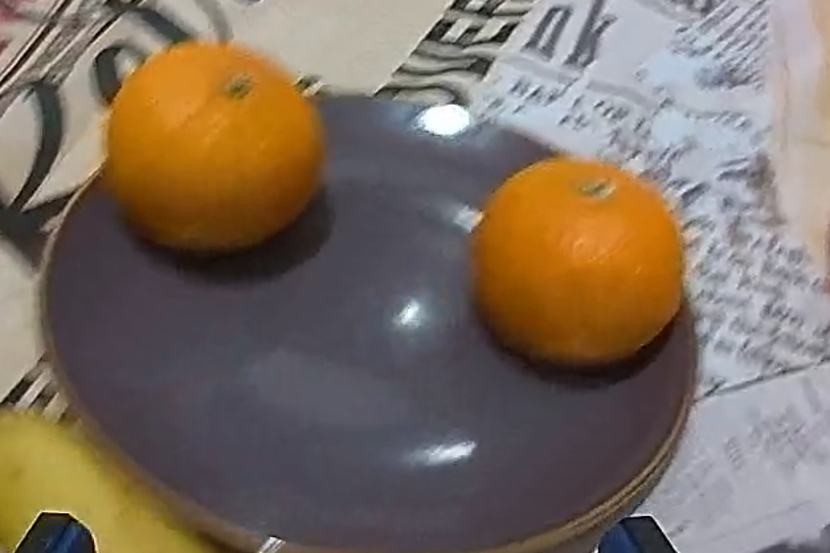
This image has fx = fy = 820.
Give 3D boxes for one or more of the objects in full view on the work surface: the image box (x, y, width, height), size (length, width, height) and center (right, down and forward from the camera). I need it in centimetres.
1. small orange fruit: [471, 157, 213, 211]; [5.8, 4.7, 4.3]; [4.5, 0.1, 23.1] cm

